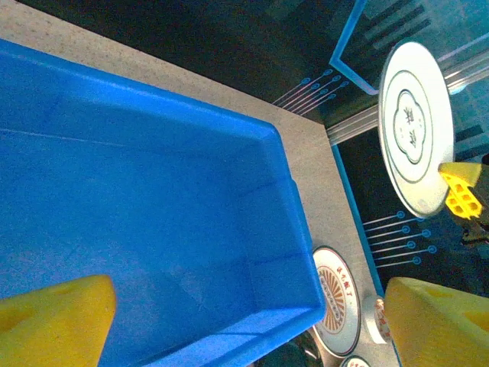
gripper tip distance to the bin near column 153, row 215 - 9.8 inches
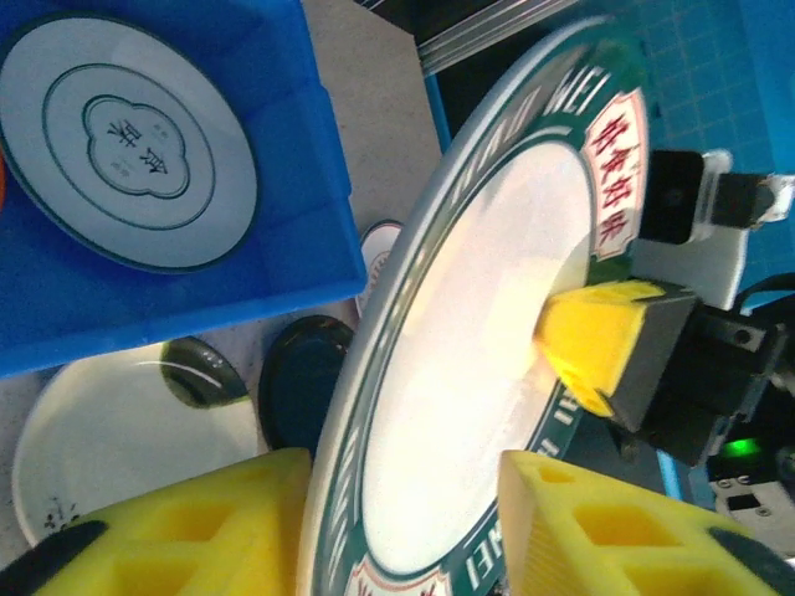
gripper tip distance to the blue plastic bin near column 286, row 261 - 12.9 inches
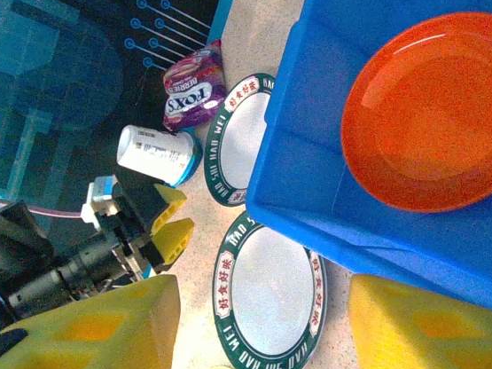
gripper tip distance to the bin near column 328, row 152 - 9.2 inches
